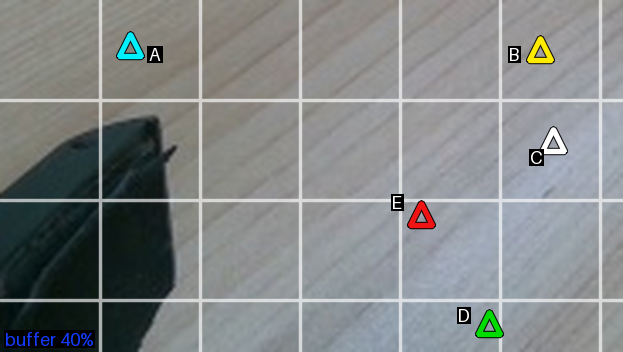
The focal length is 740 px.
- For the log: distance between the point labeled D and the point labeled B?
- Roughly 2.8 inches
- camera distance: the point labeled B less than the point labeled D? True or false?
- False
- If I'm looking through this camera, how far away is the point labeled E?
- Roughly 6.3 inches
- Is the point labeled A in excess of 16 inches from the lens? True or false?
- False
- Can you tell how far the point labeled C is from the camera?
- Roughly 6.5 inches
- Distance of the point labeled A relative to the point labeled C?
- Roughly 4.2 inches
